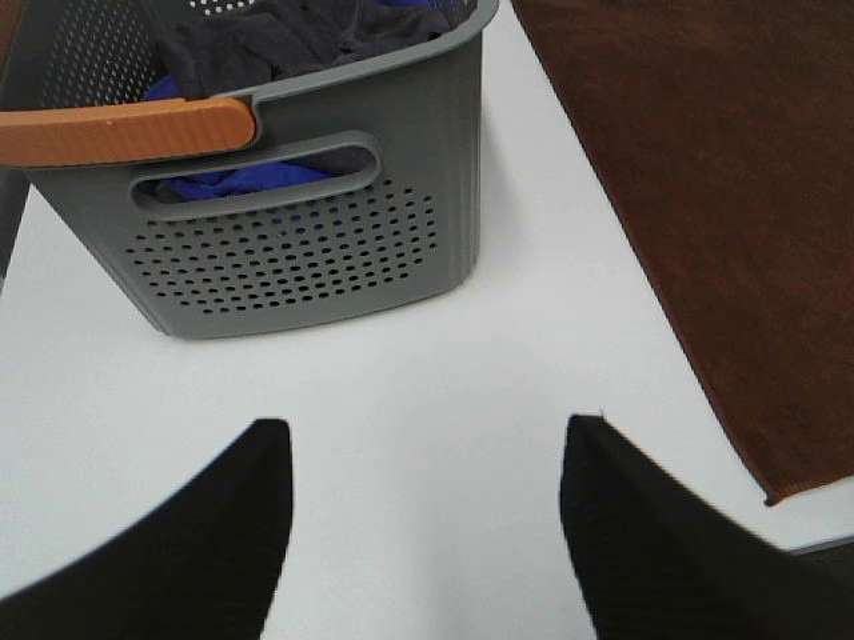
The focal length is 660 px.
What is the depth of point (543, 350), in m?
0.416
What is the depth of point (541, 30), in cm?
63.0
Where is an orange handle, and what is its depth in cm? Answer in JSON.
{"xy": [122, 131], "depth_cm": 27.8}
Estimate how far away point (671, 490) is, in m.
0.091
